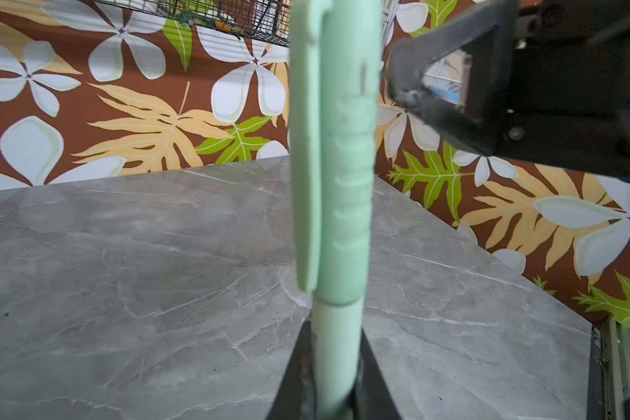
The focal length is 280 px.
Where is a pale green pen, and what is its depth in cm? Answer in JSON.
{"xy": [338, 7], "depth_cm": 4.3}
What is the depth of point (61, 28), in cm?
37.0
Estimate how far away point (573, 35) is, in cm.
10.9
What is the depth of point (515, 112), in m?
0.130
